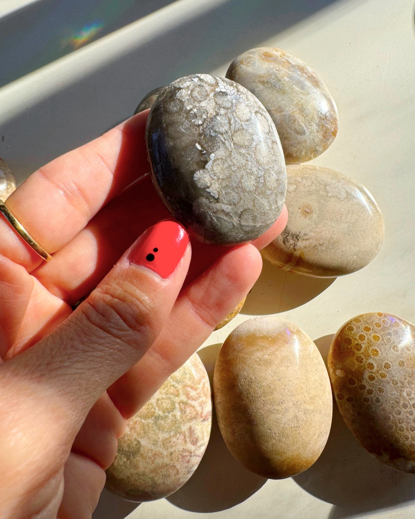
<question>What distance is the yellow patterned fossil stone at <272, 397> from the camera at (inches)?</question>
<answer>8.8</answer>
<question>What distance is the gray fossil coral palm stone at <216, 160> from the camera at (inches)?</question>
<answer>7.4</answer>
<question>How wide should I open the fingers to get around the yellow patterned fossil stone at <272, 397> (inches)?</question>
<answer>1.7</answer>
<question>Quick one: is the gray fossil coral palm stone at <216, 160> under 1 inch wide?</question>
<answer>No.</answer>
